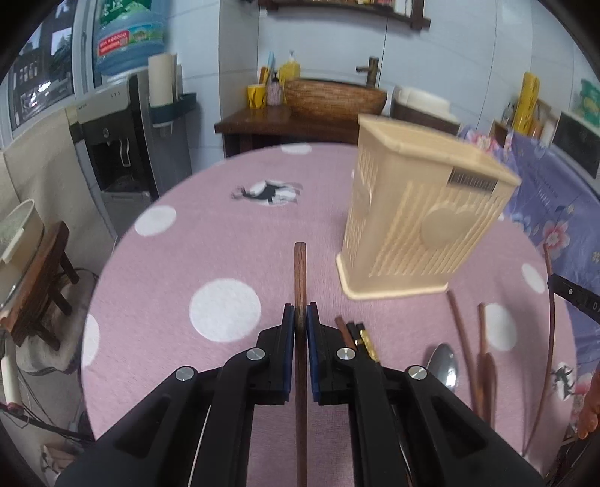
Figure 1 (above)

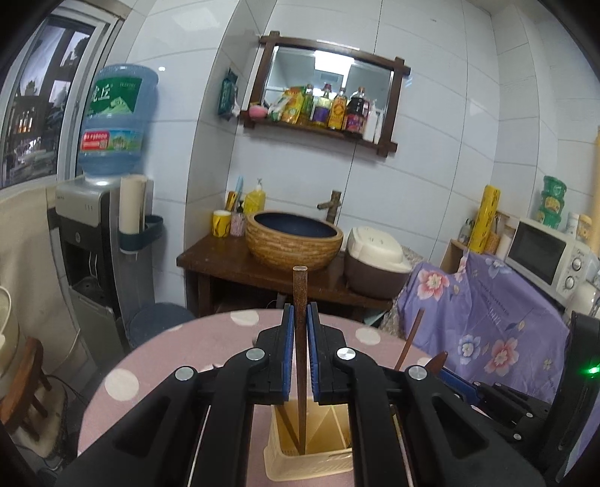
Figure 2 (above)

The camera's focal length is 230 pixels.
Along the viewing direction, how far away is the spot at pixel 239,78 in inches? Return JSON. {"result_in": 32.1}
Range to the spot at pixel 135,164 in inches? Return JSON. {"result_in": 24.5}
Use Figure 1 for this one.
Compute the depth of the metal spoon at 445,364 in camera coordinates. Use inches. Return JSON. {"result_in": 6.1}
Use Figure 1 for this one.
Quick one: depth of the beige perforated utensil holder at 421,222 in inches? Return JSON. {"result_in": 5.9}
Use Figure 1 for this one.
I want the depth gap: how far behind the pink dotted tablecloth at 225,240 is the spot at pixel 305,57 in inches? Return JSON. {"result_in": 20.7}
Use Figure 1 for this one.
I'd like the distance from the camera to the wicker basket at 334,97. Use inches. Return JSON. {"result_in": 23.4}
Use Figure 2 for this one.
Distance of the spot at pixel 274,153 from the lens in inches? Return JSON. {"result_in": 41.4}
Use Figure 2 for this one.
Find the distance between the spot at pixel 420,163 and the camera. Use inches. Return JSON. {"result_in": 40.3}
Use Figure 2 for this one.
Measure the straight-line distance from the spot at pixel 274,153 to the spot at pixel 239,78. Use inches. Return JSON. {"result_in": 16.6}
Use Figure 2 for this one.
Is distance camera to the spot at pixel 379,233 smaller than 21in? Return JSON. {"result": false}
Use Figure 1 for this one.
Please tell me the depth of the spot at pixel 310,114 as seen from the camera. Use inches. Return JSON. {"result_in": 26.5}
